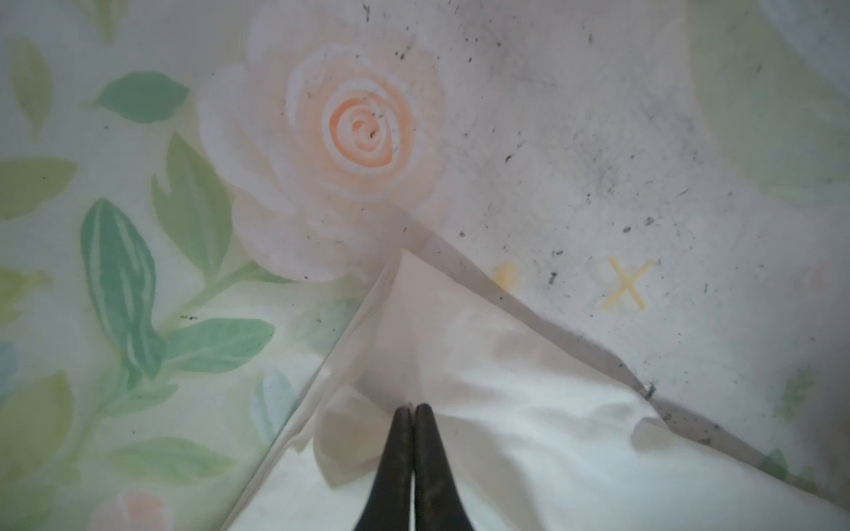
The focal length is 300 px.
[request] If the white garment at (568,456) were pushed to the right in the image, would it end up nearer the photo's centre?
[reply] no
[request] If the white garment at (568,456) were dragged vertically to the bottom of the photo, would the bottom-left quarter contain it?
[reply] no
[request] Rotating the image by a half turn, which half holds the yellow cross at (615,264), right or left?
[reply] left
